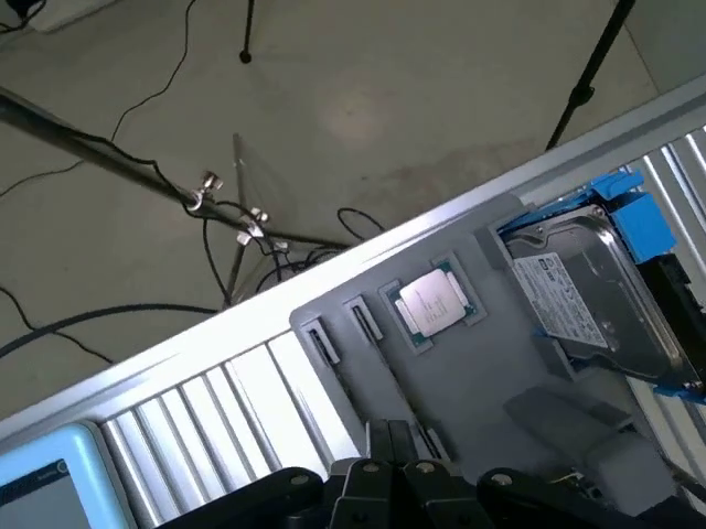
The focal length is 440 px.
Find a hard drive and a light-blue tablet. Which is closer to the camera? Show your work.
Hard drive: pixel (579, 278), depth ≈ 23.4 cm
Light-blue tablet: pixel (60, 482), depth ≈ 31.0 cm
Compare the depths: 23.4 < 31.0
Closer: hard drive
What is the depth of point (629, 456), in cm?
20.1
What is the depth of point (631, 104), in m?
1.252
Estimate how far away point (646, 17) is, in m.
1.221
